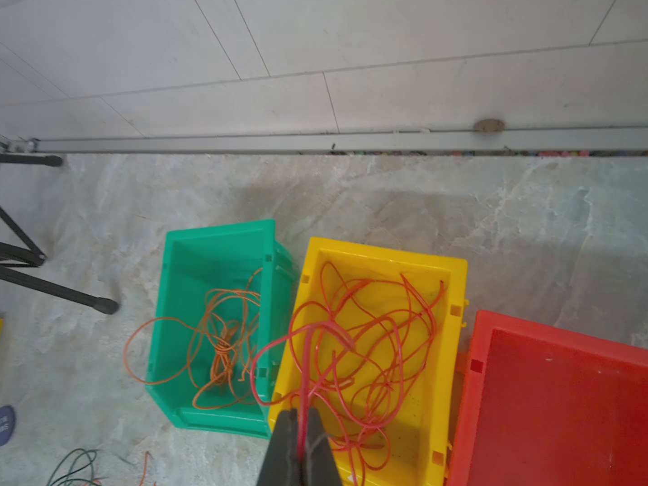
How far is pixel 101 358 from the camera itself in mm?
379

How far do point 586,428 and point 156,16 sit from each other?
1.601 feet

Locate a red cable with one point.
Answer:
(305, 365)

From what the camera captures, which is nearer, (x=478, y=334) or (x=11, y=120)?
(x=478, y=334)

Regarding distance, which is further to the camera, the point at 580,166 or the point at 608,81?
the point at 580,166

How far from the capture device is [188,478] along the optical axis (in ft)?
1.014

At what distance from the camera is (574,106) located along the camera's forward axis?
30.5cm

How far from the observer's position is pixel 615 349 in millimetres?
193

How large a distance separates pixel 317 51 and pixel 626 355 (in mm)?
306

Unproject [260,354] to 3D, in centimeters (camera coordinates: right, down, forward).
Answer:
(-5.3, 8.5, 24.1)

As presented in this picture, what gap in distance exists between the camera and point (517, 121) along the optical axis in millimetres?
331

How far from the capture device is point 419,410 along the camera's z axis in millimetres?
272

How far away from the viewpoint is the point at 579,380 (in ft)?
0.839

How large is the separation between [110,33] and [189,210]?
20.0cm

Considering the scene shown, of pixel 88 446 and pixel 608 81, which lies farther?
pixel 88 446

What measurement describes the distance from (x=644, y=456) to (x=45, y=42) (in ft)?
2.111

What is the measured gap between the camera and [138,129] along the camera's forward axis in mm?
471

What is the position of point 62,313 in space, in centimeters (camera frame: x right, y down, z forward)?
(-39.4, 9.9, 41.8)
